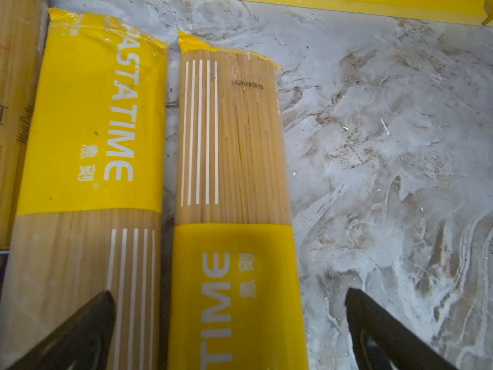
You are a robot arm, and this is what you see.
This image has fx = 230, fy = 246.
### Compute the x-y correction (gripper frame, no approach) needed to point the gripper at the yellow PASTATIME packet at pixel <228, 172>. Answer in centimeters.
0.1 centimeters left; 2.2 centimeters up

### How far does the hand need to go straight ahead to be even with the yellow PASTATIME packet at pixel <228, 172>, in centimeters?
7.2 centimeters

